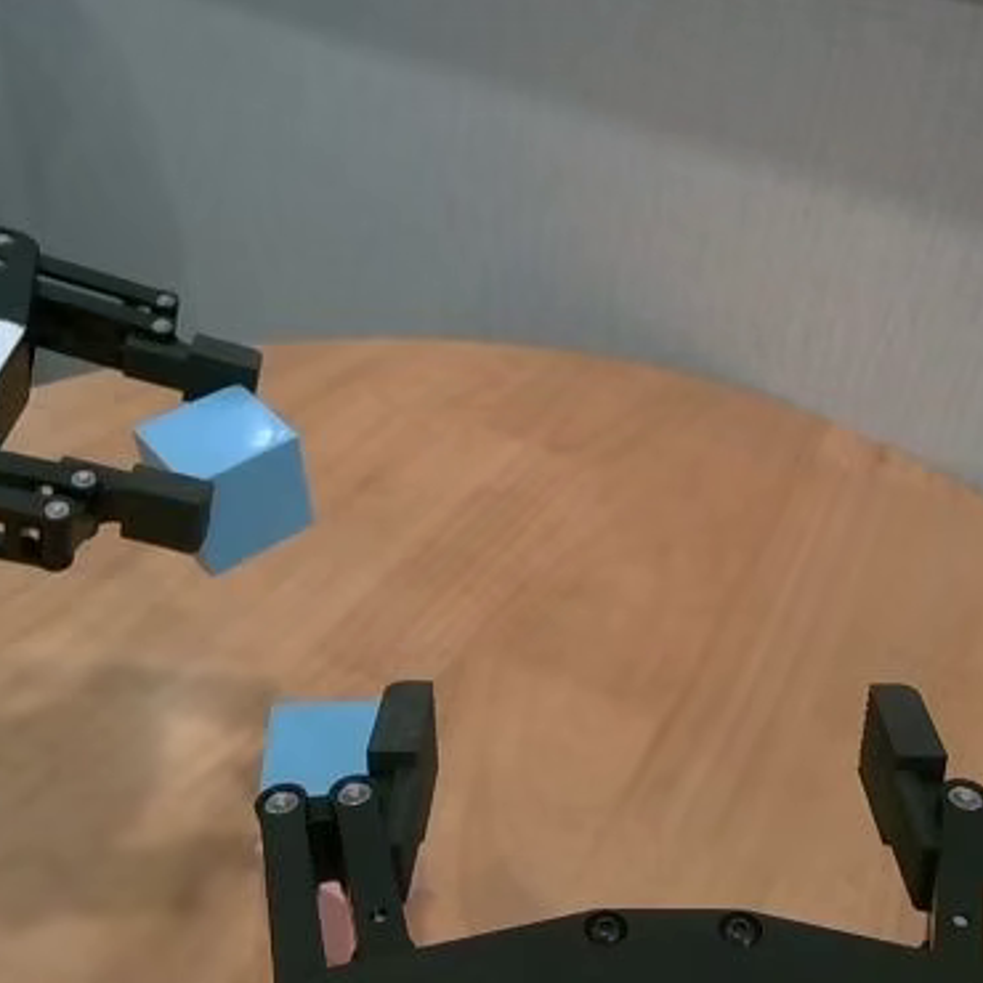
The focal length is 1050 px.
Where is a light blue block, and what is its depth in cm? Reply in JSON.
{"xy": [224, 437], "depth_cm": 25.5}
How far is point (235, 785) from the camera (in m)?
0.315
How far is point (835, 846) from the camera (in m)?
0.315
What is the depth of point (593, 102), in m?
0.573
